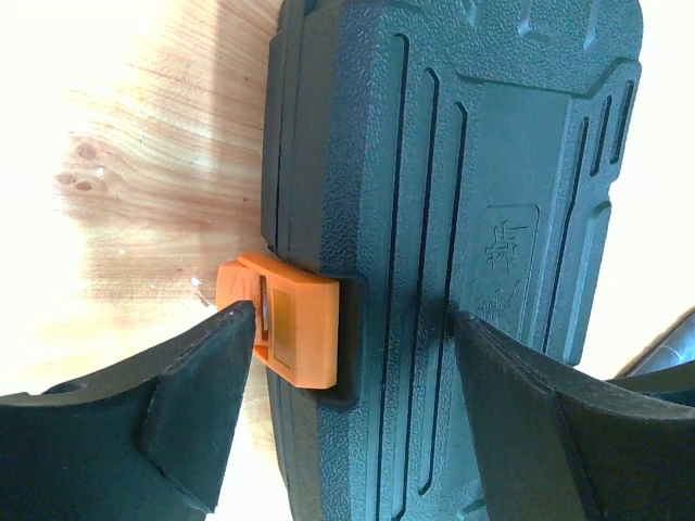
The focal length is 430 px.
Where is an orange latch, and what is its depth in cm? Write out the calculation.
Pixel: (287, 330)
Edges: (275, 371), (279, 259)
Size in the image = sqrt((279 - 275)^2 + (371 - 259)^2) = 112 px
Physical size: about 3.7 cm
Distance = focal length * physical size / size in the image = 430 * 3.7 / 112 = 14.2 cm
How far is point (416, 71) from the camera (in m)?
0.117
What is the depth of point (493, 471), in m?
0.104
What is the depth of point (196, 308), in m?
0.170
